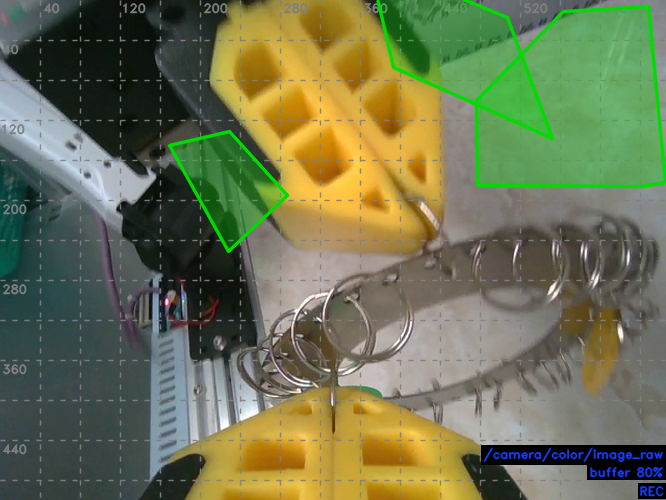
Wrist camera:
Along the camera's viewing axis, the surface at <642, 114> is 47.7 centimeters out.
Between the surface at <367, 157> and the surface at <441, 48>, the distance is 70.6 centimeters.
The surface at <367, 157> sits 8.9 centimeters from the camera.
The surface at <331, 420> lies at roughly 7.4 centimeters from the camera.
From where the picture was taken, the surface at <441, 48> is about 68.9 centimeters away.
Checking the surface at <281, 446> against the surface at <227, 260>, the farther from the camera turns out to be the surface at <227, 260>.
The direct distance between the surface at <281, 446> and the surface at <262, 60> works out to 7.9 centimeters.
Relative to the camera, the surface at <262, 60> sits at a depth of 9.0 centimeters.
